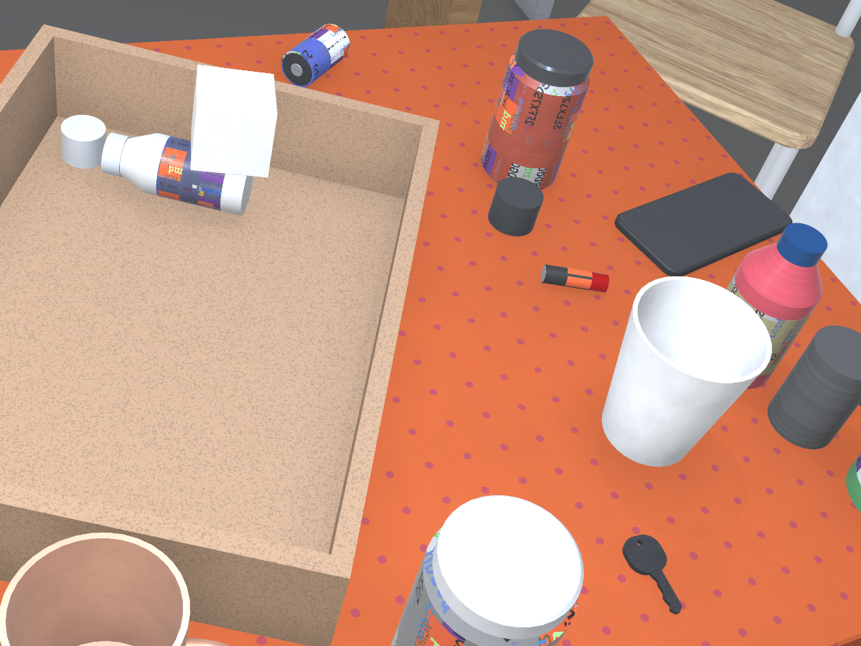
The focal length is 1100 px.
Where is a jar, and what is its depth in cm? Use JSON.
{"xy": [537, 107], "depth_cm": 84.6}
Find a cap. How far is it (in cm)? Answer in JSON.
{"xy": [515, 206], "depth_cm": 85.1}
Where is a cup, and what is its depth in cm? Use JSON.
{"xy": [667, 394], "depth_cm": 67.4}
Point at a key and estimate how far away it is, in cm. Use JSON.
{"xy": [651, 565], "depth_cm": 67.6}
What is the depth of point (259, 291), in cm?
77.0
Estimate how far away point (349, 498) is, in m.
0.579
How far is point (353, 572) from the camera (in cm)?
63.5
